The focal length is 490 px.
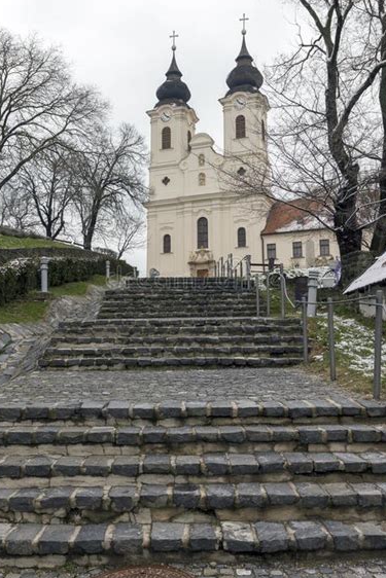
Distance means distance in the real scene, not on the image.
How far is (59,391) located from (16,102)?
2358 centimetres

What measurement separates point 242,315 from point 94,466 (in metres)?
7.82

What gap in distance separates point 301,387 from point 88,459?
118 inches

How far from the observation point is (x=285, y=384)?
649 cm

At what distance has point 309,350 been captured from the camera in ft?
28.1

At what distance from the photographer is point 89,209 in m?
32.3

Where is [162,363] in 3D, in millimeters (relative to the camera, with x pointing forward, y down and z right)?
(8170, 1224, -507)

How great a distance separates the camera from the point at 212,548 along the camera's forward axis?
3366 millimetres

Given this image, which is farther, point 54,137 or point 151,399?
point 54,137

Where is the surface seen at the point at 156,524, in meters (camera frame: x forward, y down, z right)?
(3.61, 1.69, -0.26)

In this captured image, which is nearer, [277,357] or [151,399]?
[151,399]

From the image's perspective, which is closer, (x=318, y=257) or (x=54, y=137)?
(x=54, y=137)

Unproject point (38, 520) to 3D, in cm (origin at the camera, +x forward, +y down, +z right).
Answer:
(371, 171, -114)

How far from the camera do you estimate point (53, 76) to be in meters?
25.7

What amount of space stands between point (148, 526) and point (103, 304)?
9439 millimetres

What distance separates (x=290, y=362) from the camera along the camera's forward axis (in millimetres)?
8141

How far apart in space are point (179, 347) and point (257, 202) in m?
26.5

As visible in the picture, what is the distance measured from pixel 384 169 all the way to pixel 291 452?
9.89m

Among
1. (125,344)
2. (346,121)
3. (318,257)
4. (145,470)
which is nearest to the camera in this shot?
(145,470)

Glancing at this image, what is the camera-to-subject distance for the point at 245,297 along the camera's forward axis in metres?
13.2

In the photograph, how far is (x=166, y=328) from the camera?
9.73 metres

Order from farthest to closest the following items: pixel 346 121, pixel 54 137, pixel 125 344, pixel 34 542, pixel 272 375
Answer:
pixel 54 137 → pixel 346 121 → pixel 125 344 → pixel 272 375 → pixel 34 542

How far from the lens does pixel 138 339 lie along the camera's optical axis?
9.22 meters
